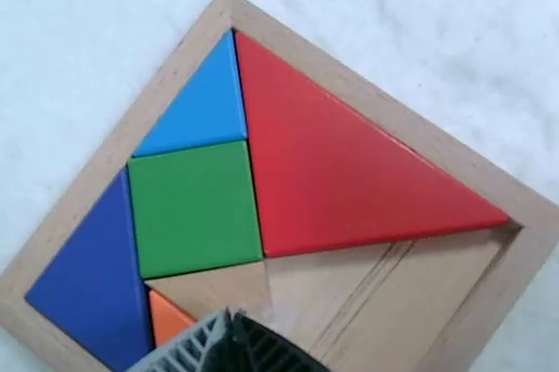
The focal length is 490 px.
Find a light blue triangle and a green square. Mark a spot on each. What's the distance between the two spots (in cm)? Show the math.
Light blue triangle: pixel (200, 103), depth ≈ 14.4 cm
Green square: pixel (197, 207), depth ≈ 14.1 cm
Gap across the image ≈ 3.1 cm
Depth gap = 14.4 − 14.1 = 0.3 cm
Distance = √(gap across the image² + depth gap²) = √(3.1² + 0.3²) = 3.1 cm
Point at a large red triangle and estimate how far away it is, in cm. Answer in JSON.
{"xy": [347, 164], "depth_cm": 14.0}
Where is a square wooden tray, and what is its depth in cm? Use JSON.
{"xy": [533, 235], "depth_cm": 13.7}
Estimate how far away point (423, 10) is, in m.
0.154
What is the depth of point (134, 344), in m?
0.138
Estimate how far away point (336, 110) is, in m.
0.142
